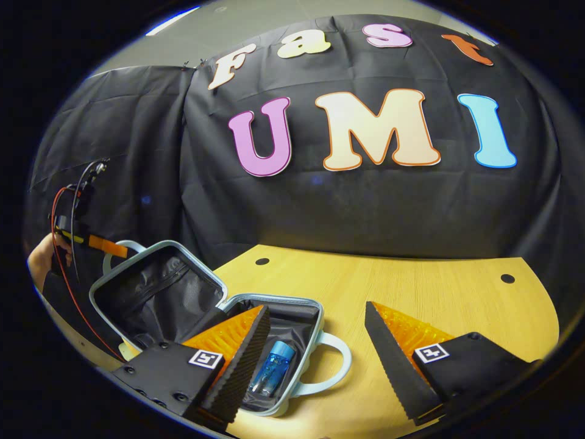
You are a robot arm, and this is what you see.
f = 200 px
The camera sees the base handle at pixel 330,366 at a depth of 262 mm.
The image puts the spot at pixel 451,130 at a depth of 384 mm.
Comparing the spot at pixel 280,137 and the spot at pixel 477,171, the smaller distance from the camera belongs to the spot at pixel 477,171.
